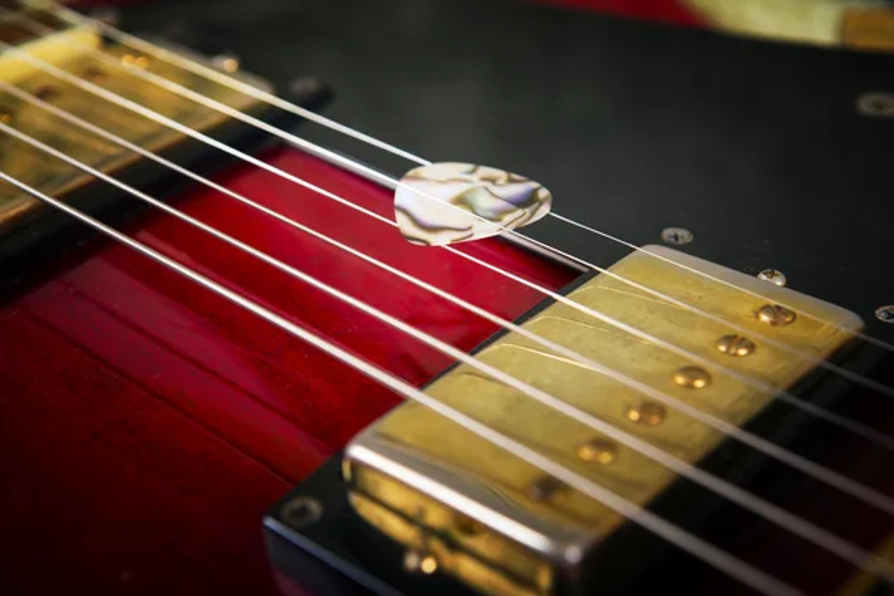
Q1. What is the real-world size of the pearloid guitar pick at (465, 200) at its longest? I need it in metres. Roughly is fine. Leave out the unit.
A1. 0.03

